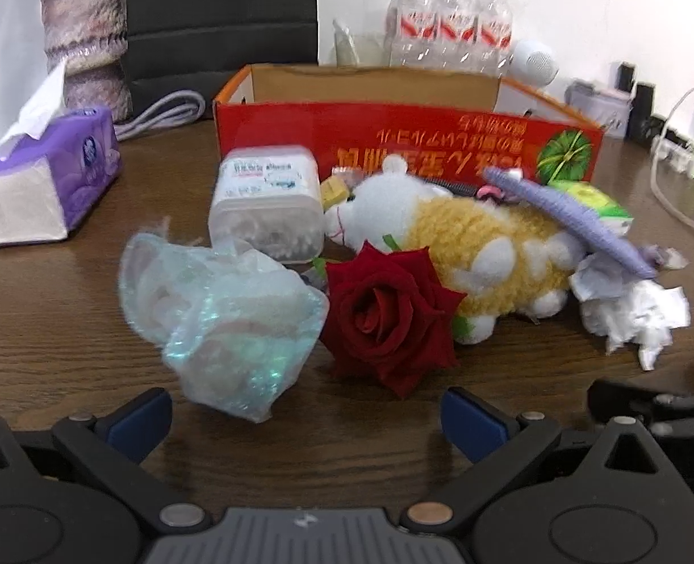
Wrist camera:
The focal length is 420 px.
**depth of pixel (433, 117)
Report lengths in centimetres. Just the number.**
28.9

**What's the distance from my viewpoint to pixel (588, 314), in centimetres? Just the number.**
19.1

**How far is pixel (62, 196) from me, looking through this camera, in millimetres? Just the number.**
238

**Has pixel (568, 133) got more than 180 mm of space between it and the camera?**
yep

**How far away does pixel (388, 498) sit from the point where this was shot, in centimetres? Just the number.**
13.1

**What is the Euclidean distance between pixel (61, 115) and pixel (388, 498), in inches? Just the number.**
13.7

